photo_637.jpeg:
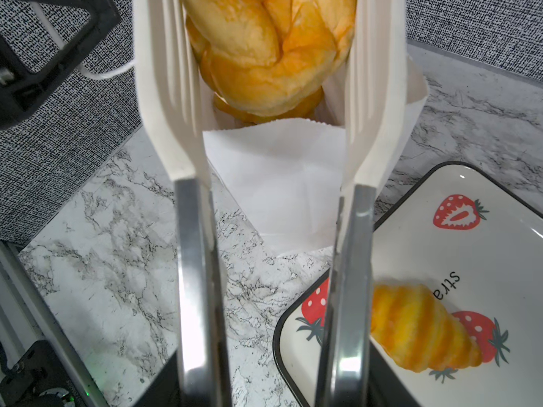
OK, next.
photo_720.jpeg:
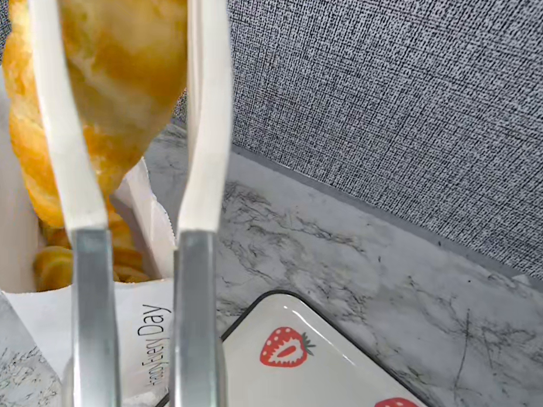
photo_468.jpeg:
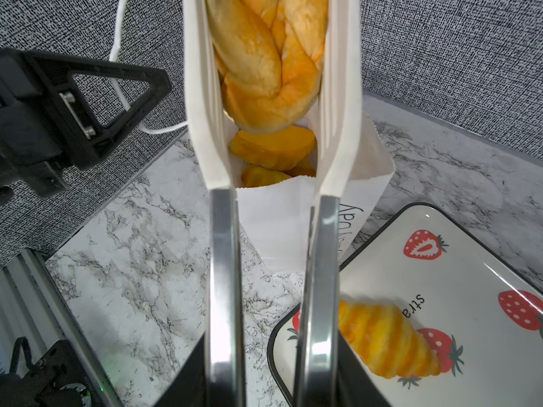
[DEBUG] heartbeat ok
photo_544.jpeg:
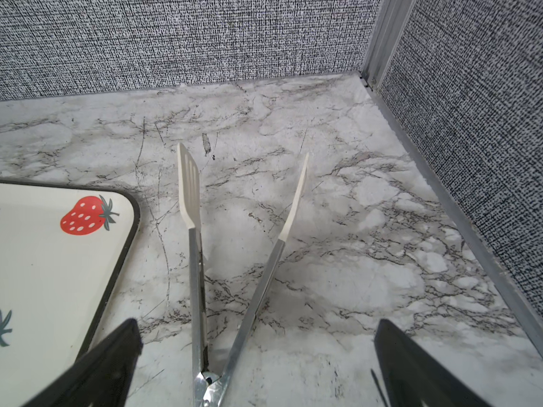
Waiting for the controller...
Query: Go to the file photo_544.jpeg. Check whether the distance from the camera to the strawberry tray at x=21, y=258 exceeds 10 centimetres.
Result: yes
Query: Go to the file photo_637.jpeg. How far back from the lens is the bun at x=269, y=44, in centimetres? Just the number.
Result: 9.4
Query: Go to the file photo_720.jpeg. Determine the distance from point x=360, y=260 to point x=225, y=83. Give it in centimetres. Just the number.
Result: 55.3
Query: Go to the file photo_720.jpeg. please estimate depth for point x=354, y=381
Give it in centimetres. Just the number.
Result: 49.6
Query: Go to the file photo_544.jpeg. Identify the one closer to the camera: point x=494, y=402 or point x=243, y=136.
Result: point x=494, y=402
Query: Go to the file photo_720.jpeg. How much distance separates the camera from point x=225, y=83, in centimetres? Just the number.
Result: 8.2
